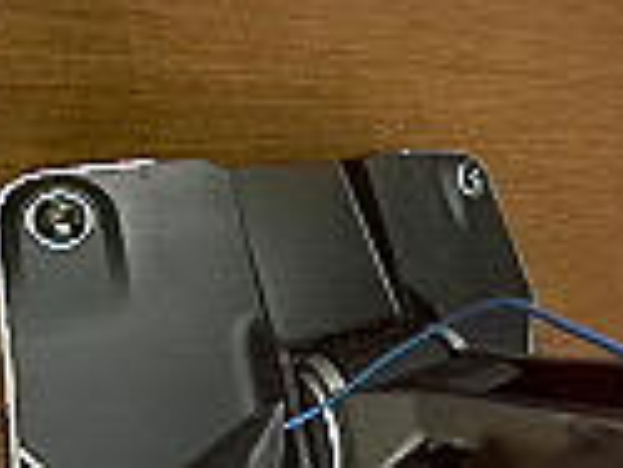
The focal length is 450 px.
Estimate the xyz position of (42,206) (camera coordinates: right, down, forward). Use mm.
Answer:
(-248, -25, 442)

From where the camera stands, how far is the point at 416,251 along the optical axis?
0.603 metres

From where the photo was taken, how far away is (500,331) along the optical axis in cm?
61.9

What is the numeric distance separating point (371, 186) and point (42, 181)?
0.373 meters

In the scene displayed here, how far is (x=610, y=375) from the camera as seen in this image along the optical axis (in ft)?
0.914

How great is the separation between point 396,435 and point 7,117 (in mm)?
729

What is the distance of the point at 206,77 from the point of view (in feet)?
2.751

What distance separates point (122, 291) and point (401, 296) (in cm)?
32.5

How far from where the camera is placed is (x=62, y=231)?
0.445 m

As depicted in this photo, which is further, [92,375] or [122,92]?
[122,92]

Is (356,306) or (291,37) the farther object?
(291,37)

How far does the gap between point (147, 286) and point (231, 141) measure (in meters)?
0.367

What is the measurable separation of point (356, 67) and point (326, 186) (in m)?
0.356

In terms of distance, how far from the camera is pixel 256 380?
18.26 inches

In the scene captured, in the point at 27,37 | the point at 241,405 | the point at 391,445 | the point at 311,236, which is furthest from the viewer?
the point at 27,37

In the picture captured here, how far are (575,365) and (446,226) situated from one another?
0.346m

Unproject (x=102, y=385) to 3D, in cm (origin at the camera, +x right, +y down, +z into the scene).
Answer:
(-19.0, 13.9, 43.1)

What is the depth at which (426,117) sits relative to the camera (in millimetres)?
926

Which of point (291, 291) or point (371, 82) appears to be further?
point (371, 82)

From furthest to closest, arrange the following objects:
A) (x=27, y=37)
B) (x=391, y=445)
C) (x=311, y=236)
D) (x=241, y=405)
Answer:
(x=27, y=37) → (x=311, y=236) → (x=241, y=405) → (x=391, y=445)

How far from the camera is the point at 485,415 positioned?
0.891 feet

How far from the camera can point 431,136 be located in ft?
3.075

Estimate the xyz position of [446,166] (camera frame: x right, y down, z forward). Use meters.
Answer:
(0.206, -0.103, 0.680)
